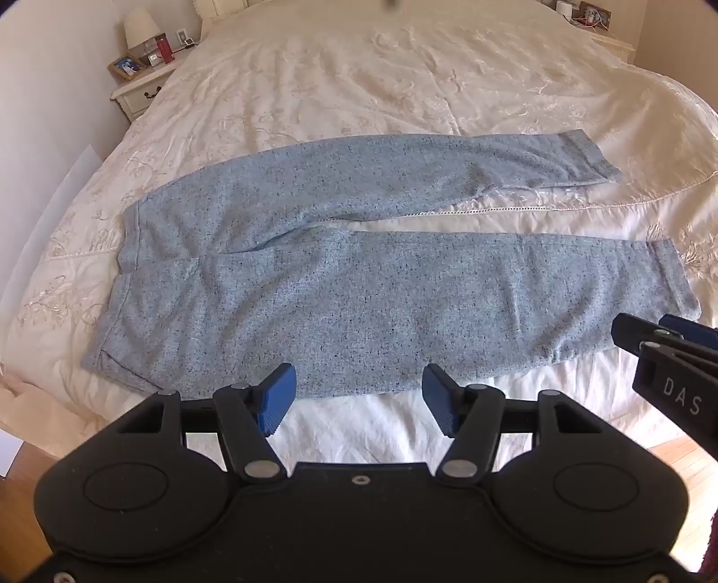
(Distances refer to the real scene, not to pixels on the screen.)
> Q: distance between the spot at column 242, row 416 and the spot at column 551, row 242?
Best guess: 44.7 cm.
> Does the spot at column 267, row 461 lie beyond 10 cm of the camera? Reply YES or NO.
NO
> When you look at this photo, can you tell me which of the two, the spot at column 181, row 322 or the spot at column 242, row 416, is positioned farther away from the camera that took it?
The more distant is the spot at column 181, row 322.
